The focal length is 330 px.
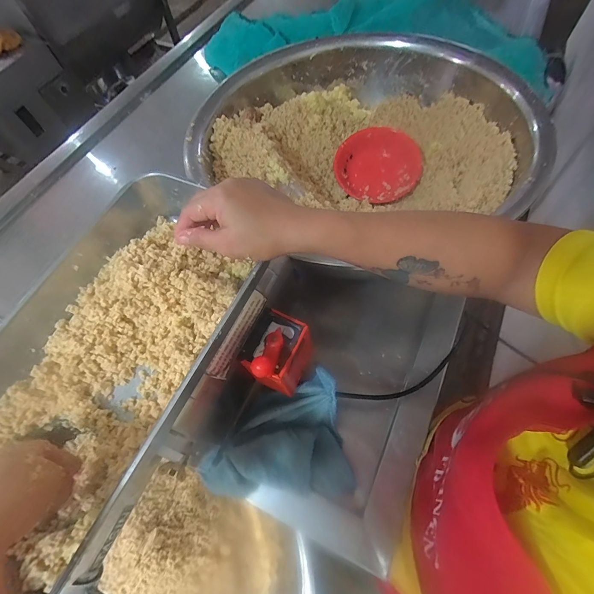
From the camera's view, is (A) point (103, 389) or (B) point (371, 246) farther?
(A) point (103, 389)

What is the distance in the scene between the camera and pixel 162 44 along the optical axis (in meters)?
2.13

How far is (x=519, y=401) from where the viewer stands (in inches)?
9.89

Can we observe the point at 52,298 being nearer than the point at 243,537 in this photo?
Yes

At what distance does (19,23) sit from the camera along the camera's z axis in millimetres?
1605

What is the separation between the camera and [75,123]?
67.37 inches

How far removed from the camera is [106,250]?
0.38m

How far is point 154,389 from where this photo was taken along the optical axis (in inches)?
13.37

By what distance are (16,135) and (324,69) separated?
1.76 m

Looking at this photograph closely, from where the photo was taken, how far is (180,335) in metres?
0.34

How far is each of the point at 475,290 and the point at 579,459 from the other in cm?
15.6

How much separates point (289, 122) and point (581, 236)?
58.4 cm

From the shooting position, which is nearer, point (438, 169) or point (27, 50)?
point (438, 169)

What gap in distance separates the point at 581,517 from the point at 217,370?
0.32 metres

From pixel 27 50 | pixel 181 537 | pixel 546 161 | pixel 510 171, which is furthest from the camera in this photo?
pixel 27 50

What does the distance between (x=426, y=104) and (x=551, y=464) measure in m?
0.78

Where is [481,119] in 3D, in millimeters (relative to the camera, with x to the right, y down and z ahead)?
(366, -351, 659)

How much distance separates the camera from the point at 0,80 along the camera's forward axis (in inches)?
57.58

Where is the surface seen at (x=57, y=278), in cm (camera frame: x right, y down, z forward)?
(-25.5, -1.9, 35.4)

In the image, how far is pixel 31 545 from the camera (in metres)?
0.28

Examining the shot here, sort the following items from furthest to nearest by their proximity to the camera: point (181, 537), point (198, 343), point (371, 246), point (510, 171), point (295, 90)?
point (295, 90) → point (181, 537) → point (510, 171) → point (198, 343) → point (371, 246)

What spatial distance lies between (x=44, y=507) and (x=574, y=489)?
340 mm

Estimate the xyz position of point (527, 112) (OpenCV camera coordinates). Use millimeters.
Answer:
(400, -322, 578)
